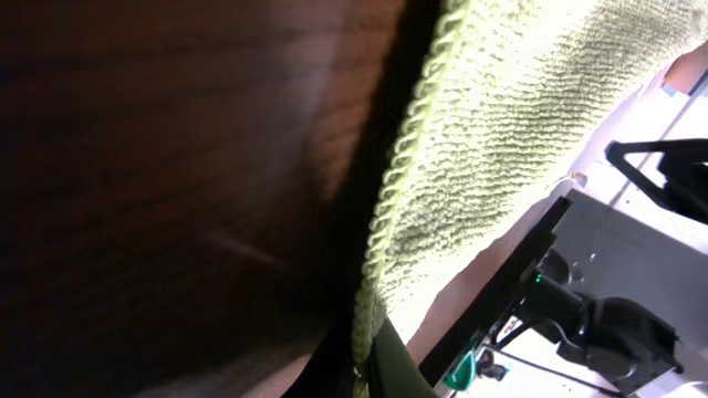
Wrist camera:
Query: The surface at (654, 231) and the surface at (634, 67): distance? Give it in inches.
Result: About 147.7 in.
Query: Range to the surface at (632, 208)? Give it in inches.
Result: About 124.0 in.
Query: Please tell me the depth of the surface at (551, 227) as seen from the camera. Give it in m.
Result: About 0.494 m.
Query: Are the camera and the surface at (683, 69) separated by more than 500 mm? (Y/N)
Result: Y.
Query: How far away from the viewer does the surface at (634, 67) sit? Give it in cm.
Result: About 18.7 cm.
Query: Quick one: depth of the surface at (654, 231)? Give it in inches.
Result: About 120.0 in.
